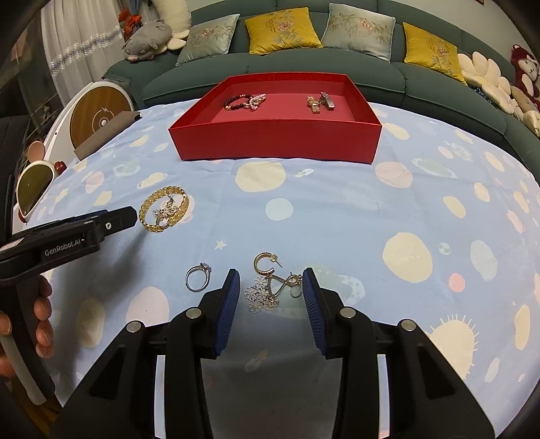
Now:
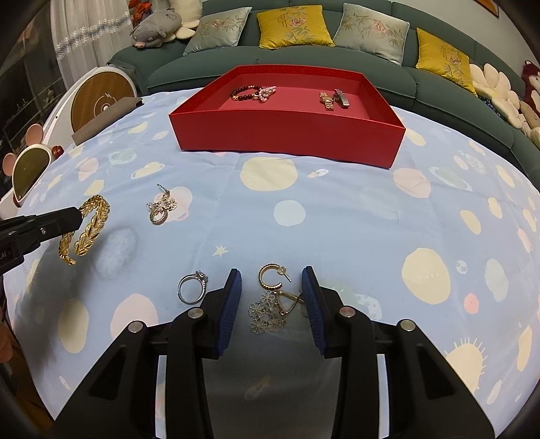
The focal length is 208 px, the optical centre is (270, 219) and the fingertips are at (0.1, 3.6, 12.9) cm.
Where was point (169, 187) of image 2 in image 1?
[172, 194]
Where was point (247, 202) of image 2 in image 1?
[242, 203]
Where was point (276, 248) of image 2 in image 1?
[268, 240]
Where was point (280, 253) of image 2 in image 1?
[271, 244]
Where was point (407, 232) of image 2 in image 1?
[388, 220]
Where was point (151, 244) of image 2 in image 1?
[160, 246]
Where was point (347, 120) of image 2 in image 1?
[329, 123]
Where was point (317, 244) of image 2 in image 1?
[304, 235]
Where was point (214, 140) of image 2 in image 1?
[211, 149]
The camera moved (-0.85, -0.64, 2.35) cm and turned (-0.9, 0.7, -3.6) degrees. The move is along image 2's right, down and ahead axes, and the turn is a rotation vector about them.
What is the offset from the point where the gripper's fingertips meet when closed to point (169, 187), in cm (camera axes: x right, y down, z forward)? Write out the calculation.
Match in image 1: (172, 194)
Lens distortion: small
With the camera's turn undone = (172, 194) rotated by (0.9, -0.7, 3.6) degrees = (171, 184)
Disparity in y = 184 - 187 = -3 px, too small to triangulate
Depth ≈ 18.9 cm
Right of the camera ≈ -10.1 cm
Down from the camera ≈ -3.2 cm
Offset = (right, down, depth) - fingertips = (-10.1, -3.2, 18.9) - (0.1, 3.6, 12.9) = (-10.2, -6.8, 6.0) cm
Is that point where the fingertips would close? no
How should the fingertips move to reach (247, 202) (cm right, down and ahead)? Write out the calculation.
Match in image 1: (242, 203)
Lens distortion: small
With the camera's turn undone = (242, 203) rotated by (0.9, -0.7, 3.6) degrees = (241, 198)
Disparity in x = 241 - 247 = -6 px, too small to triangulate
Depth ≈ 17.0 cm
Right of the camera = (x - centre x) · depth / focal length = (247 - 270) · 17.0 / 208 = -1.9 cm
Down from the camera = (y - centre y) · depth / focal length = (202 - 219) · 17.0 / 208 = -1.4 cm
Offset = (right, down, depth) - fingertips = (-1.9, -1.4, 17.0) - (0.1, 3.6, 12.9) = (-2.0, -5.0, 4.1) cm
Is that point where the fingertips would close? no
